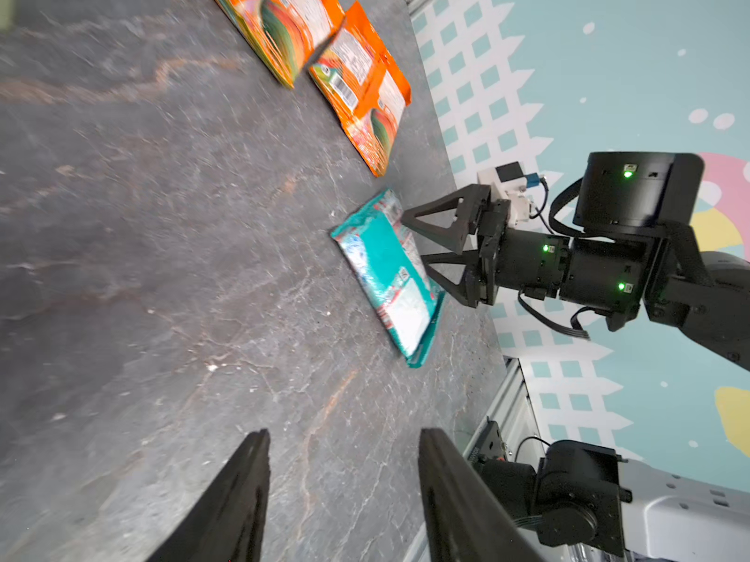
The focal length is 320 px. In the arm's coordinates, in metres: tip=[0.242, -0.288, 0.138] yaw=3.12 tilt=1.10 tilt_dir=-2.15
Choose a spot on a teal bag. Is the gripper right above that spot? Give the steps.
Teal bag: at (374, 239)
Spot straight below the gripper: (177, 432)
Offset right in the picture ≈ 0.163 m
Offset up in the picture ≈ 0.169 m
Picture right, in the arm's axes = (cos(yaw), sin(yaw)) = (cos(3.12), sin(3.12)) = (-1.000, 0.022)
Picture up, in the arm's axes = (-sin(yaw), cos(yaw)) = (-0.022, -1.000)
Move = offset right · picture right + offset up · picture up = 0.163 · (-1.000, 0.022) + 0.169 · (-0.022, -1.000) = (-0.167, -0.165) m
Target = tip + move = (0.242, -0.288) + (-0.167, -0.165) = (0.075, -0.453) m
Distance to move = √((-0.167)² + (-0.165)²) = 0.235 m
Lined up (within 0.02 m)? 0.235 ≥ 0.02, so no
